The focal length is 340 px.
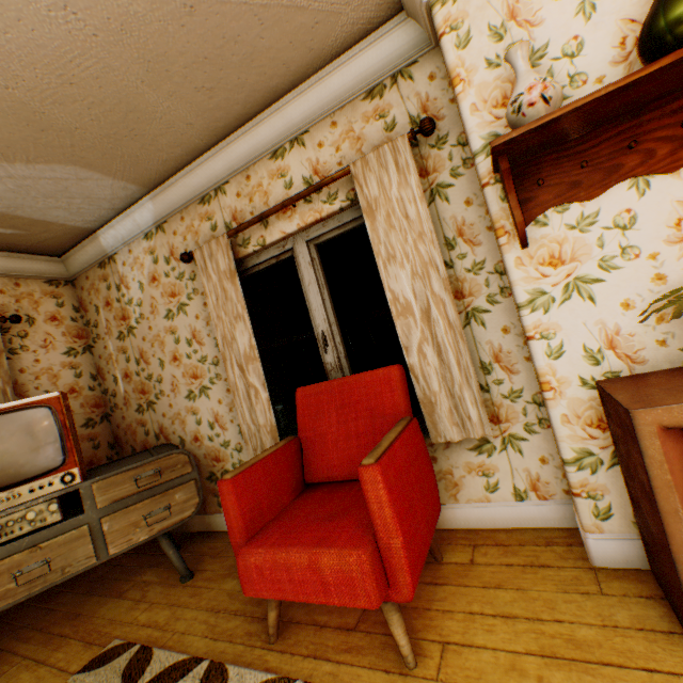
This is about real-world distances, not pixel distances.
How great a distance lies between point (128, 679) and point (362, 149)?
3.34 metres

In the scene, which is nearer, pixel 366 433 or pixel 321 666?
pixel 321 666

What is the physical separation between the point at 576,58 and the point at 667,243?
0.92m

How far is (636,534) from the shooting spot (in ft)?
5.25

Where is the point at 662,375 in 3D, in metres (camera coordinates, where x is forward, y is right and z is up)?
(1.42, 1.33, -0.14)

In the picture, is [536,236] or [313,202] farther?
[313,202]

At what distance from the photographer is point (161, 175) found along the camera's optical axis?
2910 mm

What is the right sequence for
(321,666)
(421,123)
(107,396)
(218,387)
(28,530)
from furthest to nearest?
(107,396)
(218,387)
(28,530)
(421,123)
(321,666)

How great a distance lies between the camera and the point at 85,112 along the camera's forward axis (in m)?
2.12

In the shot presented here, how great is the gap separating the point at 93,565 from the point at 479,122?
3.58m

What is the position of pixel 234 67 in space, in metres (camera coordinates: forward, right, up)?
(2.10, -0.66, 1.68)

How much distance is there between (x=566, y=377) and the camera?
1661mm

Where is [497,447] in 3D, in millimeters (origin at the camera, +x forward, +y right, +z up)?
(2141, 980, -666)

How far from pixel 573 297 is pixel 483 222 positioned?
2.33 feet

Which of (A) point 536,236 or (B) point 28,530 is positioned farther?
(B) point 28,530

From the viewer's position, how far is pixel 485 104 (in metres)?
1.70

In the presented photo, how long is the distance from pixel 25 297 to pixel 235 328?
2537 millimetres

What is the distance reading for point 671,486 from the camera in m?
1.12

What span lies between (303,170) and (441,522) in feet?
8.84

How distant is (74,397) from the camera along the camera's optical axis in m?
3.68

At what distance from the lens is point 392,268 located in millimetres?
2186

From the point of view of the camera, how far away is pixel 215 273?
2.84m

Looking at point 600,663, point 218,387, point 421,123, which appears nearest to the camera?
point 600,663
